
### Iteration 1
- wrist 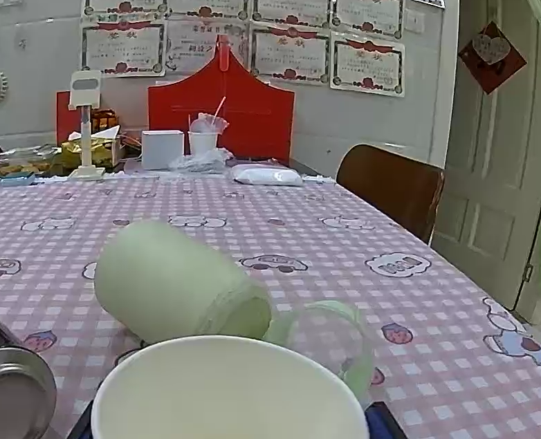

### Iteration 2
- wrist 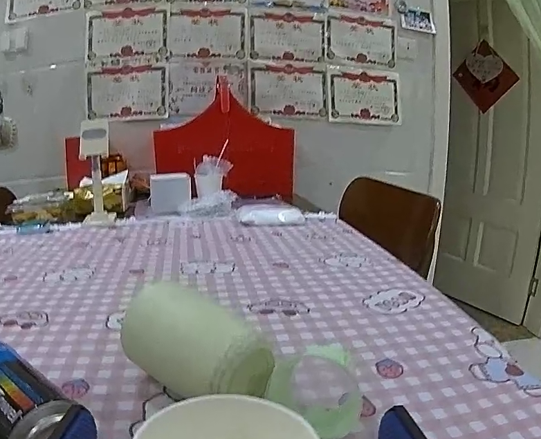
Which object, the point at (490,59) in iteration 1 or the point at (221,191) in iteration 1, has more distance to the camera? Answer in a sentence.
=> Of the point at (490,59) in iteration 1 and the point at (221,191) in iteration 1, the one farther from the camera is the point at (490,59) in iteration 1.
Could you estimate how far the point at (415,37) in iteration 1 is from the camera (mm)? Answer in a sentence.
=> The point at (415,37) in iteration 1 is at a depth of 1417 mm.
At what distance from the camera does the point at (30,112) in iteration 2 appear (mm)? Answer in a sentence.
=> The photo places the point at (30,112) in iteration 2 at a depth of 1275 mm.
